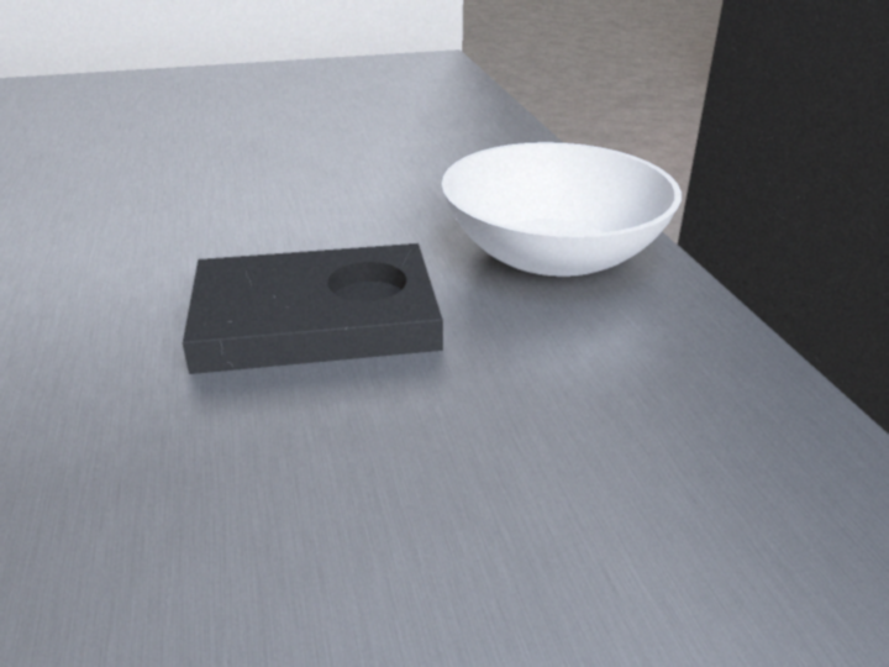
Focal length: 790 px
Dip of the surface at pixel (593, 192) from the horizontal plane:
52 degrees
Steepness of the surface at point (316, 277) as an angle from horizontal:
0 degrees
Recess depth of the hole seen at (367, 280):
1.1 cm
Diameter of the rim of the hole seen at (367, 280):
3.8 cm
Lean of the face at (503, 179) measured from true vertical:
32 degrees
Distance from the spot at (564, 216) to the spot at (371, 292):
13.9 cm
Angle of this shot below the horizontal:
33 degrees
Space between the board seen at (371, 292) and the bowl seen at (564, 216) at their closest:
2.3 cm
